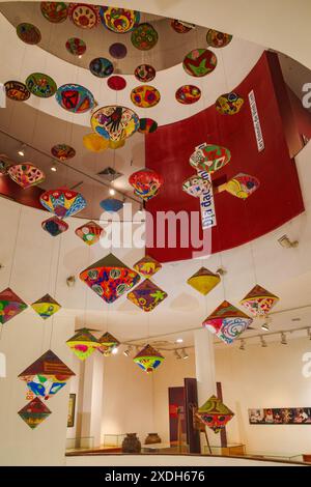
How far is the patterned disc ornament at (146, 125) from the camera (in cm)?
677.7
